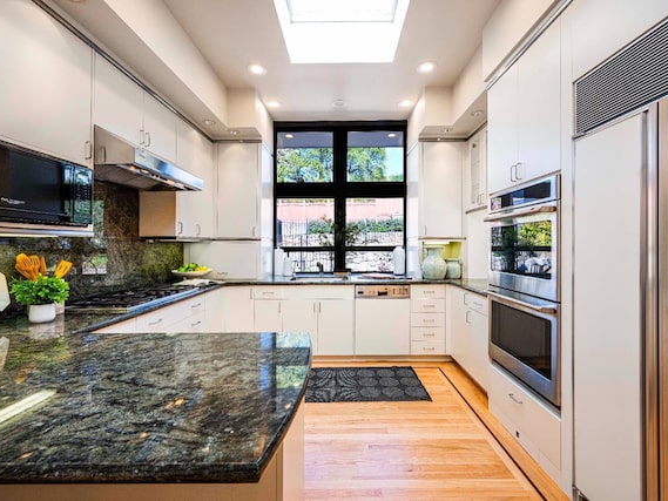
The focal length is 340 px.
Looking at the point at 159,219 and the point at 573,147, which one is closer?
the point at 573,147

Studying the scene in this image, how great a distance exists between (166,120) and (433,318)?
3.21 m

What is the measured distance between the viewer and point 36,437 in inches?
24.1

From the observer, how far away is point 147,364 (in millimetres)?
1036

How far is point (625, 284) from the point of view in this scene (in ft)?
4.20

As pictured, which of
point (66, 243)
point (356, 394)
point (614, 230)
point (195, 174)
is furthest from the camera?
point (195, 174)

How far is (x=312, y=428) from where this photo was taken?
2.34 m

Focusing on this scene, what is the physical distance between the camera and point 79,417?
694mm

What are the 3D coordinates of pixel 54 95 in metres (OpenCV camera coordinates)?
(-1.43, -0.79, 1.76)

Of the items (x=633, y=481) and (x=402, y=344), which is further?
(x=402, y=344)

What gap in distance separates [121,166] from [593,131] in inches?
101

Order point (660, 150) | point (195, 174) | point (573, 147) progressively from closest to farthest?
point (660, 150) → point (573, 147) → point (195, 174)

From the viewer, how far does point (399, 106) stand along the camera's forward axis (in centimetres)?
397

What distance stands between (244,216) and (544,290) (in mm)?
3108

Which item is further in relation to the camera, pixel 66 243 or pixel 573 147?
pixel 66 243

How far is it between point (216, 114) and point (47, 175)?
189 cm

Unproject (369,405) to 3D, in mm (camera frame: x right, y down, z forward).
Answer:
(285, 1240, 2690)

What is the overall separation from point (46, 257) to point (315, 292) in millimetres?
2263

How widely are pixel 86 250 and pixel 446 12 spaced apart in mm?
3130

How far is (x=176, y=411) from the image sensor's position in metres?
0.71

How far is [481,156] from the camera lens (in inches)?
134

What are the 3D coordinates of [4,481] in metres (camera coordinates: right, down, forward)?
(-0.49, 0.34, 0.51)

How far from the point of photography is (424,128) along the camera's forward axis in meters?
3.60
